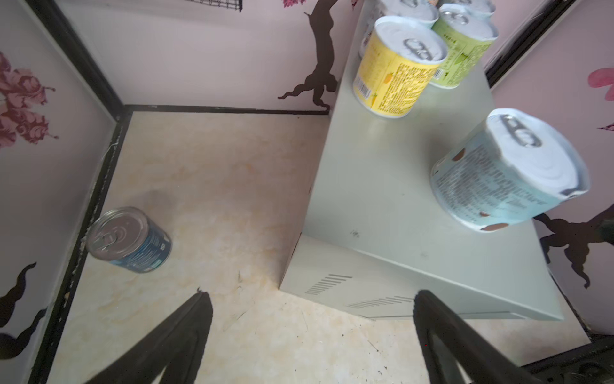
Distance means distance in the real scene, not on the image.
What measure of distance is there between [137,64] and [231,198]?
40.3 centimetres

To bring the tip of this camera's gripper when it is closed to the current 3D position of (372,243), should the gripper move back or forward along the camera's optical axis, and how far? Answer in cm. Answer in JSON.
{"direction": "forward", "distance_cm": 6.9}

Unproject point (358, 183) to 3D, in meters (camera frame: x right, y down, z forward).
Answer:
(0.042, 0.001, 0.187)

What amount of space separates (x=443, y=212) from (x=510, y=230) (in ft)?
0.21

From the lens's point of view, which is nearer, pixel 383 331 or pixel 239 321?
pixel 239 321

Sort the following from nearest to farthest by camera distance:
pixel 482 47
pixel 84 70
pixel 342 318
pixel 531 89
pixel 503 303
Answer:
pixel 503 303 → pixel 482 47 → pixel 342 318 → pixel 84 70 → pixel 531 89

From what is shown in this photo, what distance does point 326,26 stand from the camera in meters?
0.57

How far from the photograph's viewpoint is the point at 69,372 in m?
0.34

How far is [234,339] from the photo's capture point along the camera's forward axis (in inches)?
15.70

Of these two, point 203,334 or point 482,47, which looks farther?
point 482,47

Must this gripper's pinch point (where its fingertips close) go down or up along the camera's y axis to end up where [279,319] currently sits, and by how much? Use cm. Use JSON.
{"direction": "down", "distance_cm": 20.3}

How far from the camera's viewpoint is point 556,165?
149mm

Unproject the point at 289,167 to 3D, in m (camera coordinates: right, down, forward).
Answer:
(-0.058, -0.040, 0.606)

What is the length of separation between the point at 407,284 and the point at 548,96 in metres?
0.82

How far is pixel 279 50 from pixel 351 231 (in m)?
0.58

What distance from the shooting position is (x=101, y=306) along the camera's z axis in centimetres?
38.9

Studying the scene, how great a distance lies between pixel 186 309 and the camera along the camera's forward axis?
0.261ft

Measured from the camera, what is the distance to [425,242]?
0.561 feet

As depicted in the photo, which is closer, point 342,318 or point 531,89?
point 342,318

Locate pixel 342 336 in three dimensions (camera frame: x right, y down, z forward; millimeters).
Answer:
(65, 289, 432)

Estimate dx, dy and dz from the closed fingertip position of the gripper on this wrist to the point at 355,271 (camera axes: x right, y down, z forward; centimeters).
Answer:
(4.3, 2.7, 10.7)

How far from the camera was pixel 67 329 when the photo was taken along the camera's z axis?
1.203 ft

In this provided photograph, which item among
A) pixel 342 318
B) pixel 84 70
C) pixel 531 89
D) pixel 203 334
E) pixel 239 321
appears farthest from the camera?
pixel 531 89

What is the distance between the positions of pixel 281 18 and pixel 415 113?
45.5cm

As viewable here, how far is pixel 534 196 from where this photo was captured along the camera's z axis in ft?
0.47

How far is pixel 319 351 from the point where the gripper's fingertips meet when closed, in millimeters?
407

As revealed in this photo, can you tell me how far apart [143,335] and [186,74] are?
1.875ft
